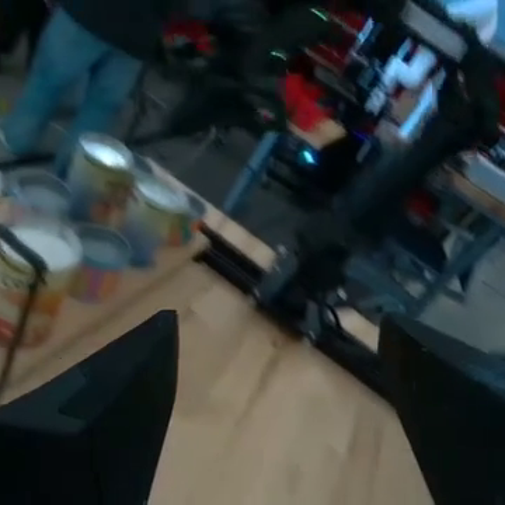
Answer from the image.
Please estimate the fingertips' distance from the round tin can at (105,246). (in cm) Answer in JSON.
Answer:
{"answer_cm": 42.0}
